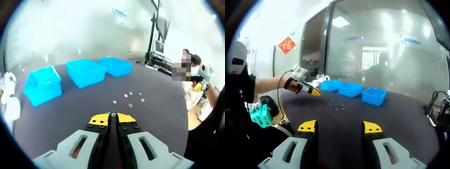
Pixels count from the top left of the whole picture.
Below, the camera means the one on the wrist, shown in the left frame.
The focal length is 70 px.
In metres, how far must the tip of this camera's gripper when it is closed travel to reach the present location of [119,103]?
0.068

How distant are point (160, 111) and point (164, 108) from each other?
27 mm

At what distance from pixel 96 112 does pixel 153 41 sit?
104.9 centimetres

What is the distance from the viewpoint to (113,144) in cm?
9.2

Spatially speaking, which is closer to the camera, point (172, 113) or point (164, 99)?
point (172, 113)

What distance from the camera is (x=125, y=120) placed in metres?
0.086

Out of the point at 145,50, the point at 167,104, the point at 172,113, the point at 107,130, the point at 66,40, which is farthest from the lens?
the point at 145,50

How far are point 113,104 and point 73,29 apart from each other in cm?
53.2

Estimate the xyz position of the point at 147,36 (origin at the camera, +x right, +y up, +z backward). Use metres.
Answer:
(0.607, 0.845, -1.118)

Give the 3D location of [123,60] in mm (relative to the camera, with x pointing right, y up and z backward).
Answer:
(92, 212, -725)

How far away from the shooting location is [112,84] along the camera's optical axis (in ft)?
0.900

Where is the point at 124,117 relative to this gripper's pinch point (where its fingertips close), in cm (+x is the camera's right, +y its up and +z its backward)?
(1.6, 0.0, 3.0)

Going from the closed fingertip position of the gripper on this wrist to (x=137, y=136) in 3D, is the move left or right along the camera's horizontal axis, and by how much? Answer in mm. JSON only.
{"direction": "right", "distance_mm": 24}

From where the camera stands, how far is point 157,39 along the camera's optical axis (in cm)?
106.6

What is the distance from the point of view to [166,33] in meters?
0.782

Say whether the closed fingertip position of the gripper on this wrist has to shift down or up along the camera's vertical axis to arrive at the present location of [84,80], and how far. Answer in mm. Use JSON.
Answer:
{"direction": "up", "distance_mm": 52}

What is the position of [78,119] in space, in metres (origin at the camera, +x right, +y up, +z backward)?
(-0.075, -0.078, -0.127)

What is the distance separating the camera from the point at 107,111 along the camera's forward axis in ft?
0.524

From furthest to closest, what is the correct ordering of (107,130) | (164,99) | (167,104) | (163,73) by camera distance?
(163,73) > (164,99) > (167,104) > (107,130)

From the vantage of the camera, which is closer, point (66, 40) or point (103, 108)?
point (103, 108)

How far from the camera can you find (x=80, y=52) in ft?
1.636

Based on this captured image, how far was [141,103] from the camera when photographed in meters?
0.200

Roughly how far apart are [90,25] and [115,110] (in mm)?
597

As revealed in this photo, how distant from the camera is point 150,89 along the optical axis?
0.278 m

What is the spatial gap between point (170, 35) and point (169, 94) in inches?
75.36

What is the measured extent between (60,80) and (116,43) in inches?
27.96

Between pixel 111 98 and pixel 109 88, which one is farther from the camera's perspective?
pixel 109 88
